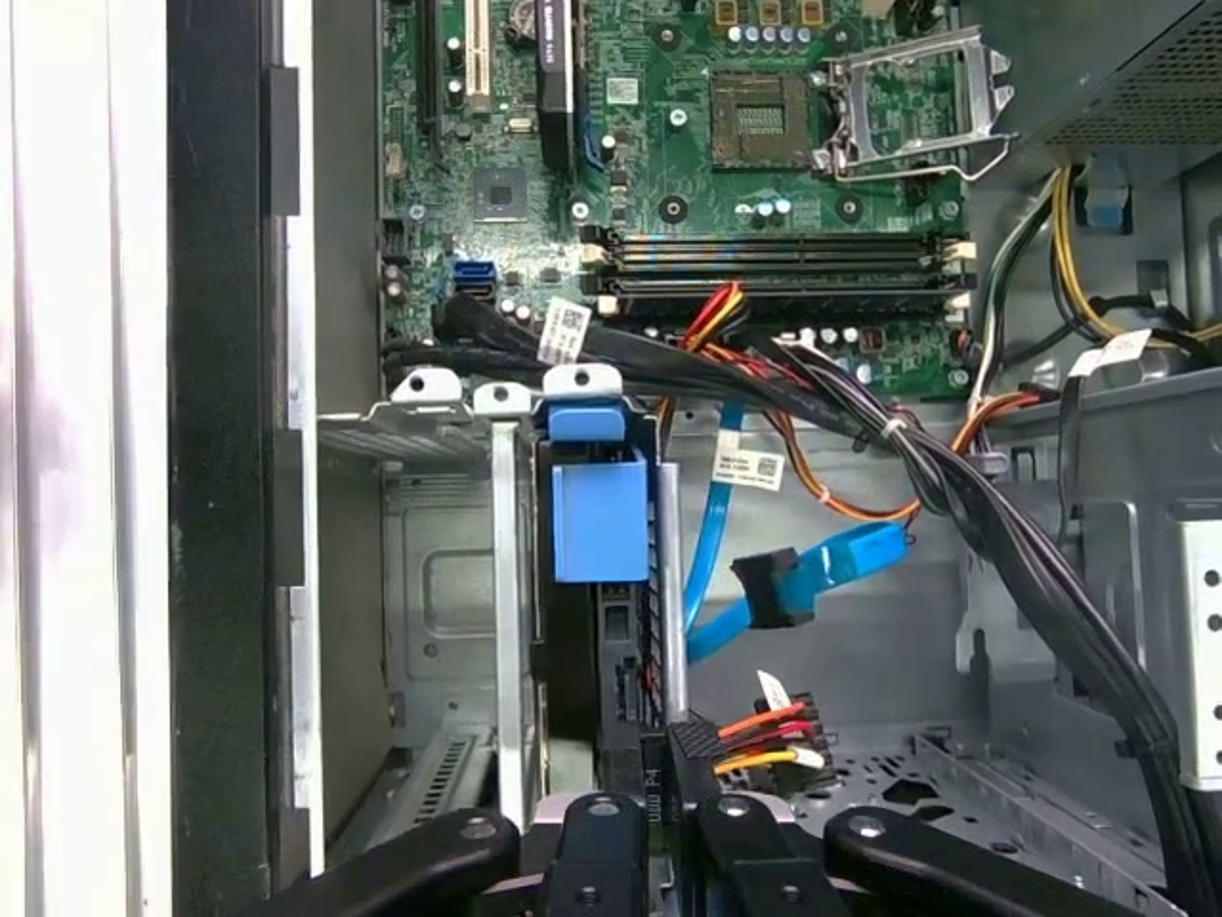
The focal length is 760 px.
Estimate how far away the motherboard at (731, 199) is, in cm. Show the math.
True size: about 24.2 cm
Edge pixels: (382, 199), (963, 199)
Apparent size = 963 - 382 = 581 px
Depth = focal length * true size / apparent size = 760 * 24.2 / 581 = 31.7 cm
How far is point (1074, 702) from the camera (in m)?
0.26
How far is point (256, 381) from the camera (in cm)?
14.8
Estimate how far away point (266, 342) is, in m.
0.15
